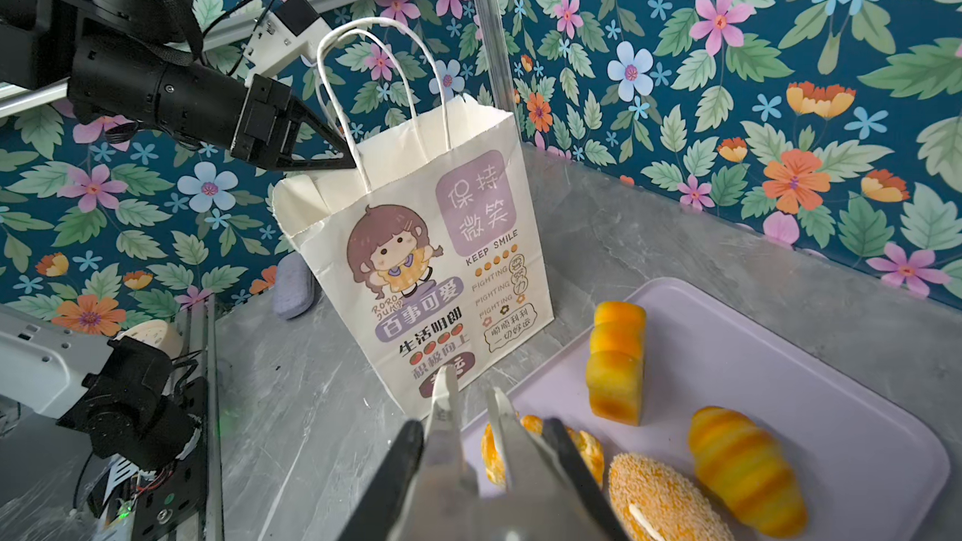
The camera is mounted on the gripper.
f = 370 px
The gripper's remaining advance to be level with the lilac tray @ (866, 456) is 139 mm.
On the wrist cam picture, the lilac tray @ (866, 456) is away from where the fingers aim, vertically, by 213 mm down.
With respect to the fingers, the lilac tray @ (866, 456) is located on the right.
